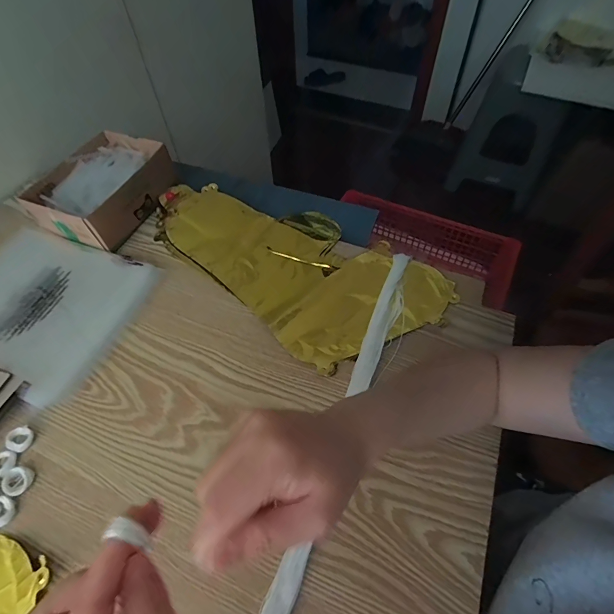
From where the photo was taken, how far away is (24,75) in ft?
2.50

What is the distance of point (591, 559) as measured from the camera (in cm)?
22.3

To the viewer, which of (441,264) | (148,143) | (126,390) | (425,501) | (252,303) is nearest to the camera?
(425,501)

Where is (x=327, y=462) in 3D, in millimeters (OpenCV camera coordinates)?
(10, 77, 180)

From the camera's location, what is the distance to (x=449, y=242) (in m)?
1.00

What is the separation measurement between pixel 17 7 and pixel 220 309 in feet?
2.44

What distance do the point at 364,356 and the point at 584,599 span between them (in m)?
0.25

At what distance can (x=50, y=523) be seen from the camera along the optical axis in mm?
343

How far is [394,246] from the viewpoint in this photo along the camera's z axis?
3.464 ft

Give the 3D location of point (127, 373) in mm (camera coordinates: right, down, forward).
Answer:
(-211, 78, 429)

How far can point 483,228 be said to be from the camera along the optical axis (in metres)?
0.93

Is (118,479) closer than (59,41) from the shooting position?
Yes

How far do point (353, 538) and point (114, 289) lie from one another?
0.41 m

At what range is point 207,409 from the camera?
40.3 centimetres

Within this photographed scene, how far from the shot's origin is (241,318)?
46.8cm

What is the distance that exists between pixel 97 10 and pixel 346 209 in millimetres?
633

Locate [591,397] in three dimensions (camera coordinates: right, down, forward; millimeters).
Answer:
(193, 62, 247)

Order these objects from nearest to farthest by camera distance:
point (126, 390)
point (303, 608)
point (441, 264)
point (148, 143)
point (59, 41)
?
point (303, 608)
point (126, 390)
point (148, 143)
point (59, 41)
point (441, 264)

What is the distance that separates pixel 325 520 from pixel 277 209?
584 millimetres

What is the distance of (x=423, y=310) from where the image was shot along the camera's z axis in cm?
46.5

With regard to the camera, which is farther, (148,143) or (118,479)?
(148,143)

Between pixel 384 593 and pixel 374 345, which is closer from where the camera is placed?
pixel 384 593

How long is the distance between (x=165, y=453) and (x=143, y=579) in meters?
0.23
